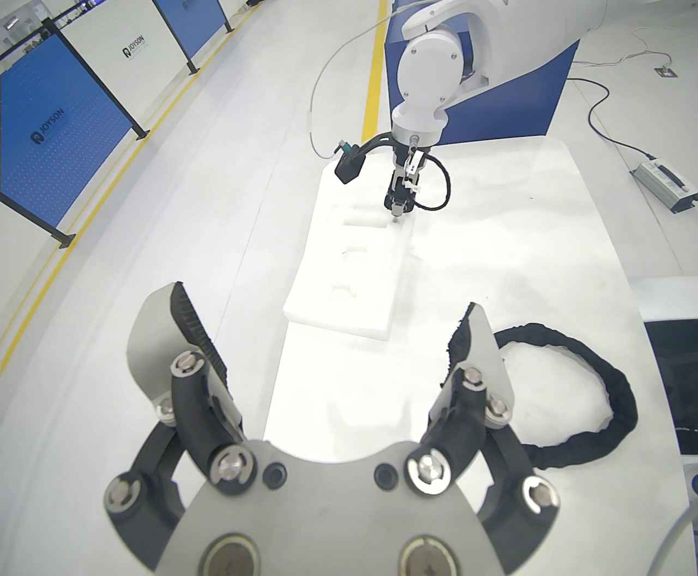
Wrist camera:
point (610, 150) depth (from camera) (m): 1.259
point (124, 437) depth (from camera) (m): 1.111
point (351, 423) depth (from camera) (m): 0.407
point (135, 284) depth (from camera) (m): 1.625
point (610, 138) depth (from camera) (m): 1.291
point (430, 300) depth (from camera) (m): 0.478
